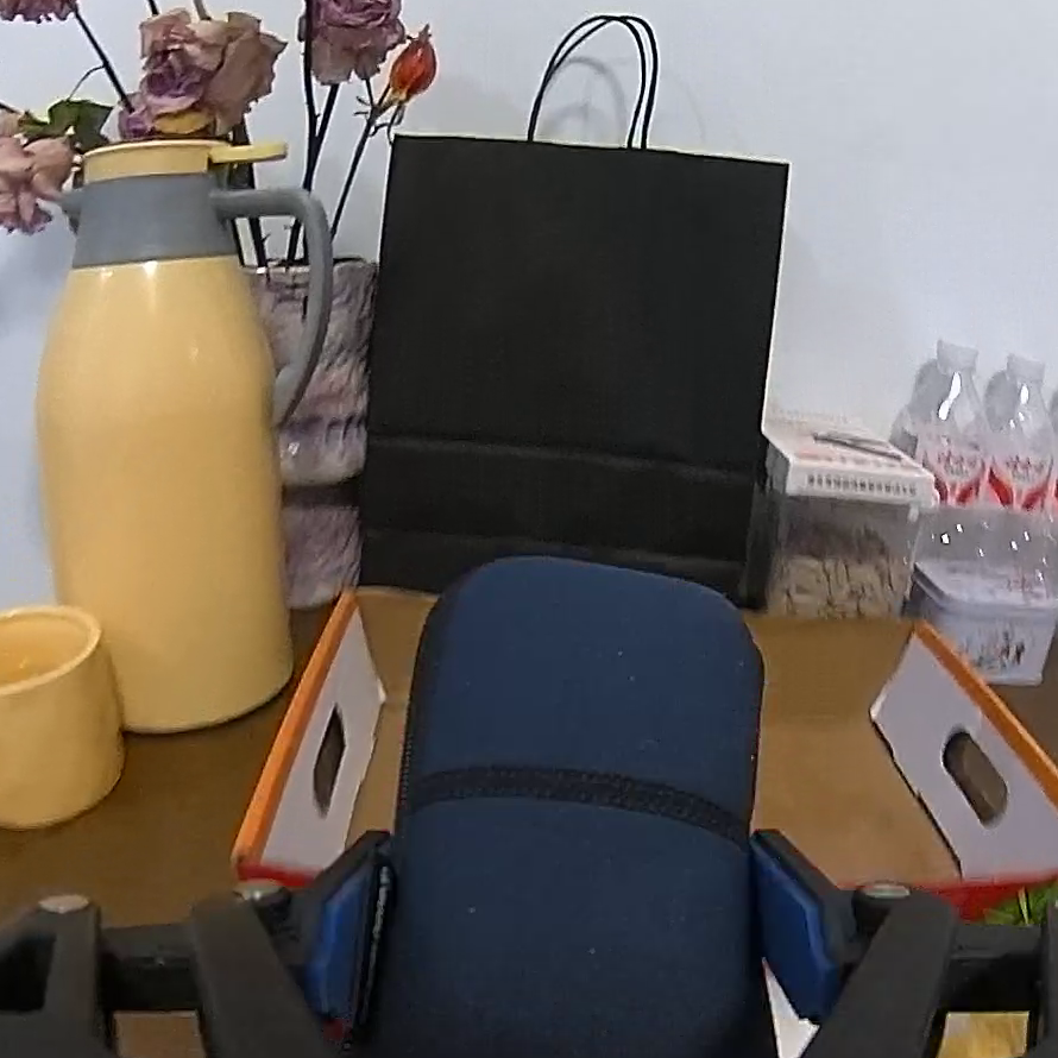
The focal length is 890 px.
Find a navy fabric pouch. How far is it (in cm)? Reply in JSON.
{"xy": [573, 917], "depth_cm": 12.2}
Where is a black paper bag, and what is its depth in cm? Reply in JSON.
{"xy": [573, 316], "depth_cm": 52.2}
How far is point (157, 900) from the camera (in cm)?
33.5
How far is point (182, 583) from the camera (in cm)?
42.3
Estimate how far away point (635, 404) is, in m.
0.540
